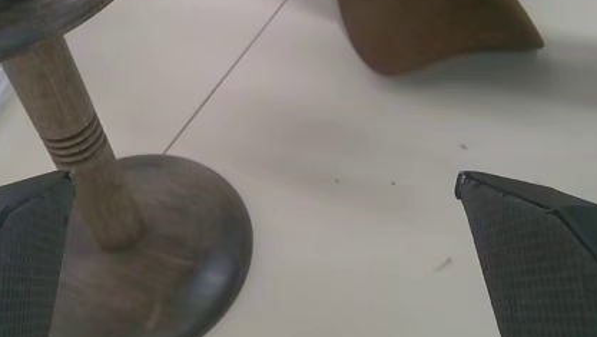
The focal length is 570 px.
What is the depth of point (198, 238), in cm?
32.9
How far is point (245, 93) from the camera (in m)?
0.433
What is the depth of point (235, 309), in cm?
30.9
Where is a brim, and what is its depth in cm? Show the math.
Pixel: (403, 32)
Edge pixels: (349, 37), (525, 12)
Size in the image = √((525 - 349)² + (37 - 12)²) = 178 px
Real size ≈ 12.5 cm
Distance from the camera = focal length × real size / size in the image = 570 × 12.5 / 178 = 40.0 cm
